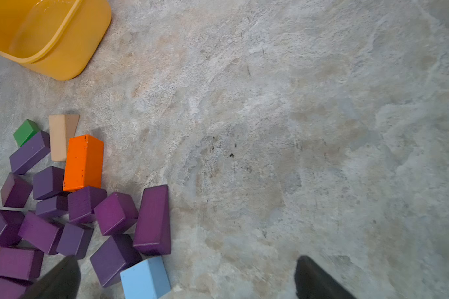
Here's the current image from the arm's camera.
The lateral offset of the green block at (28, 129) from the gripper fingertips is 265 millimetres left.
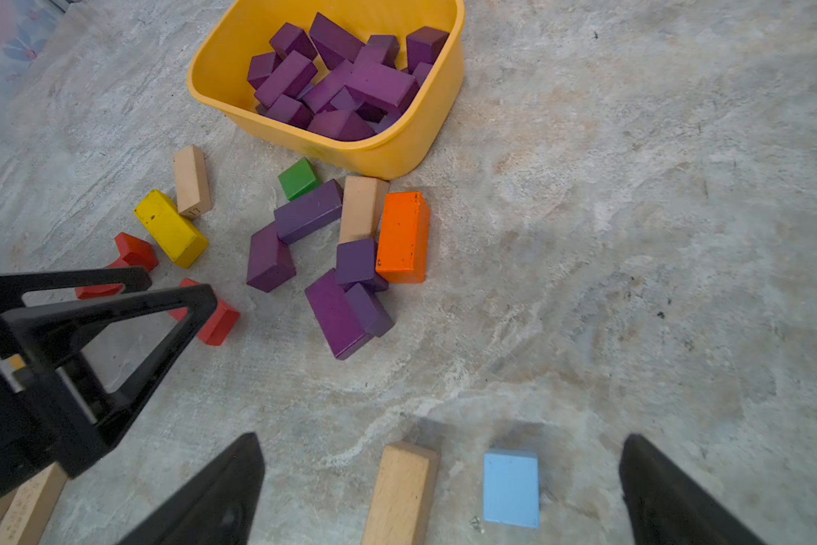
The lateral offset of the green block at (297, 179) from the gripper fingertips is 147 millimetres left.
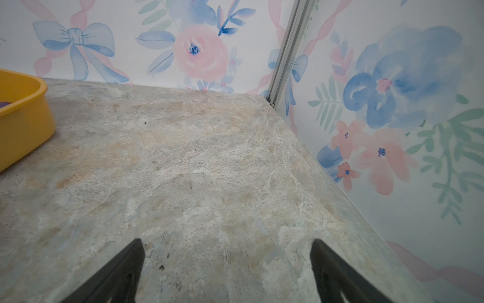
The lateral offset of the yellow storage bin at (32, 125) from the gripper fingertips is 252 millimetres left.
